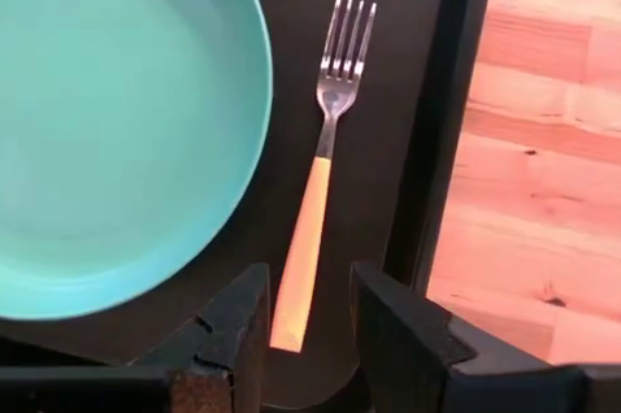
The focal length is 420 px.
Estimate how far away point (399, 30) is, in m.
0.256
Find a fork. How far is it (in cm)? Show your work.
Location: (320, 186)
Edge pixels: (279, 347), (352, 17)
Size in pixels = √((352 − 279)² + (347 − 17)²) = 338 px
Real size ≈ 20.1 cm
Depth = focal length × real size ÷ size in pixels = 420 × 20.1 ÷ 338 = 25.0 cm
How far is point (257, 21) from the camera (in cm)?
22.3
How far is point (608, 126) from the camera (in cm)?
25.2
